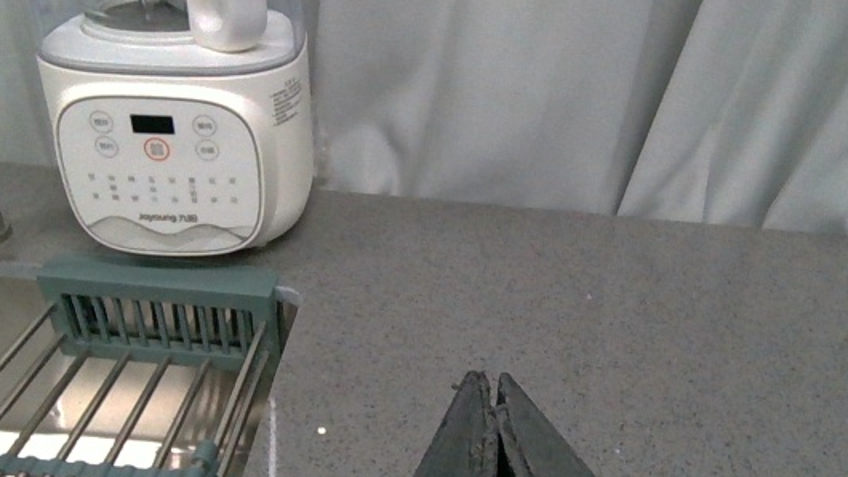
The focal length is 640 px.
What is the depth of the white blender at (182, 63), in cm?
46.3
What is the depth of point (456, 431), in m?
0.081
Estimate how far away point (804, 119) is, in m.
0.623
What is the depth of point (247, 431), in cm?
48.7
